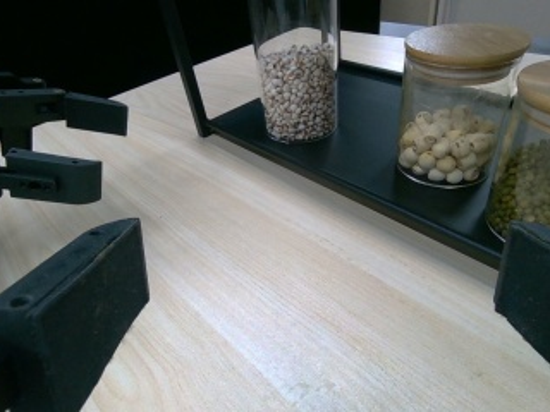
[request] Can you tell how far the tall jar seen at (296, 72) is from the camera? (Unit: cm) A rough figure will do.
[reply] 31
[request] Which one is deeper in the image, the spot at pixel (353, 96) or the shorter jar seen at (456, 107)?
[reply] spot at pixel (353, 96)
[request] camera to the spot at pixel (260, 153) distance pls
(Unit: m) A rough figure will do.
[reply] 0.34
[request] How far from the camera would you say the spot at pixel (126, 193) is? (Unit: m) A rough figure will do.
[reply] 0.33
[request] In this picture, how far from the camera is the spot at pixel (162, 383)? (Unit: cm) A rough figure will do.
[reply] 19
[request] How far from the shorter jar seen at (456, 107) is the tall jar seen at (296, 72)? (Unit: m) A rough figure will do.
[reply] 0.13
